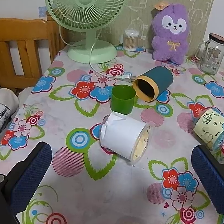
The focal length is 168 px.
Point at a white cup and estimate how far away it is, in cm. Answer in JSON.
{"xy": [123, 137], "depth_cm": 24.5}
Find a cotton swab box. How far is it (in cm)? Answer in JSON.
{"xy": [131, 40], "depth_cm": 60.1}
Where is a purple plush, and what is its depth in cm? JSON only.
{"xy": [169, 33], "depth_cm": 52.9}
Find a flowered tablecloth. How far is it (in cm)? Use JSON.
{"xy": [92, 218], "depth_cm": 19.0}
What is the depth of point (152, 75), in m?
0.393
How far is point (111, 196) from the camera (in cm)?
22.2
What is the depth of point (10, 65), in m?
0.694
